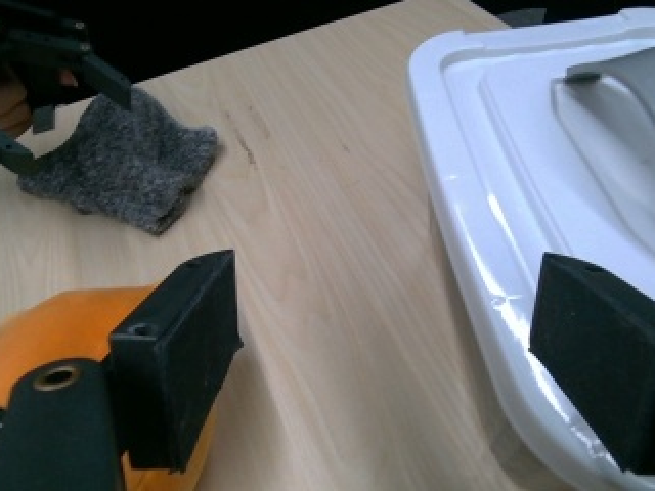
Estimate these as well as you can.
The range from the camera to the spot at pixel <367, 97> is 450 mm.
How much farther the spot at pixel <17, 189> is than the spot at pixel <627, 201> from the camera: 243 mm.
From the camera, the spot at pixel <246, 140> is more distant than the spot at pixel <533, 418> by 305 mm.
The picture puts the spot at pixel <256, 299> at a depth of 315 mm.
